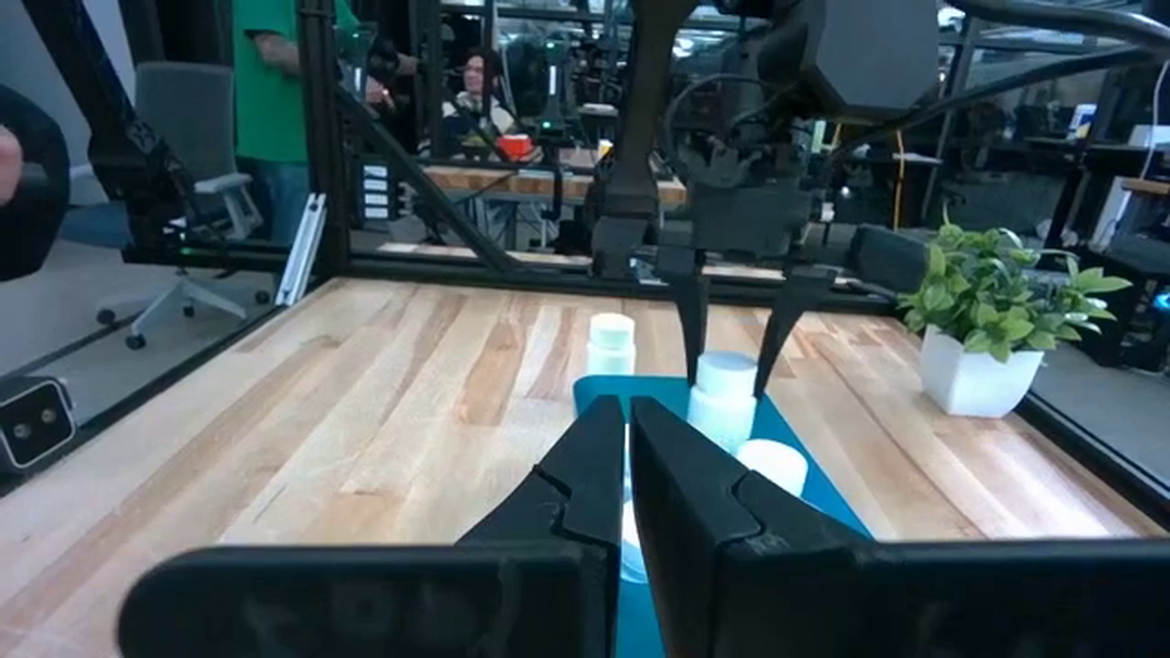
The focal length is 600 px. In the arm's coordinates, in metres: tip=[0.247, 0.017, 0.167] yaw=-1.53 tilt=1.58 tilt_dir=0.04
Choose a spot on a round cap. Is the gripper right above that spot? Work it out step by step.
Round cap: pixel (724, 377)
Spot straight below the gripper: below the picture
Offset right in the picture ~ 0.072 m
Offset up in the picture ~ 0.220 m
Picture right, in the arm's axes = (cos(yaw), sin(yaw)) = (cos(-1.53), sin(-1.53)) = (0.041, -0.999)
Picture up, in the arm's axes = (-sin(yaw), cos(yaw)) = (0.999, 0.041)
Move = offset right * picture right + offset up * picture up = 0.072 * (0.041, -0.999) + 0.220 * (0.999, 0.041) = (0.223, -0.063) m
Target = tip + move = (0.247, 0.017) + (0.223, -0.063) = (0.470, -0.046) m
Length of the move = sqrt(0.223**2 + (-0.063)**2) = 0.232 m
Lined up (within 0.02 m)? 0.232 >= 0.02, so no
